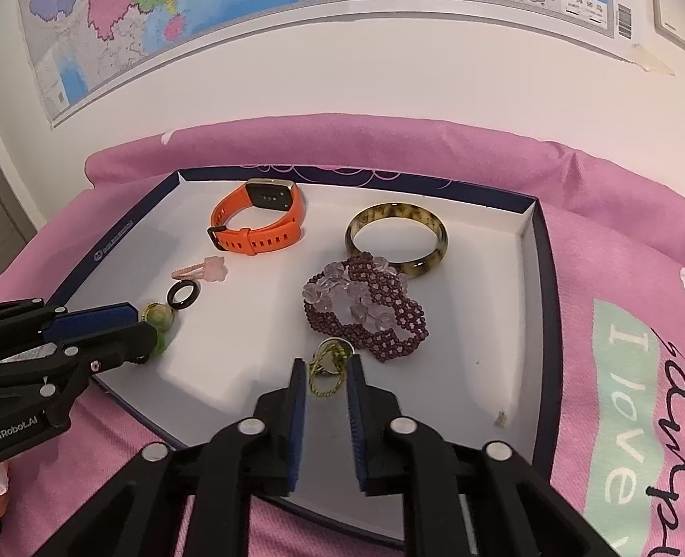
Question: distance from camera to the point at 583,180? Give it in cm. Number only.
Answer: 18.5

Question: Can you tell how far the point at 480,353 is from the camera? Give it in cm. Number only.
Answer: 13.3

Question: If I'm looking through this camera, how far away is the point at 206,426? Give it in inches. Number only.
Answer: 4.8

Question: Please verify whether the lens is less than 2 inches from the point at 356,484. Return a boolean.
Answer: False

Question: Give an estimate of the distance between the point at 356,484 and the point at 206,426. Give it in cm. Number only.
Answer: 7.2

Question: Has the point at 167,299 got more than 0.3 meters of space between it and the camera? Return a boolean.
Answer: False

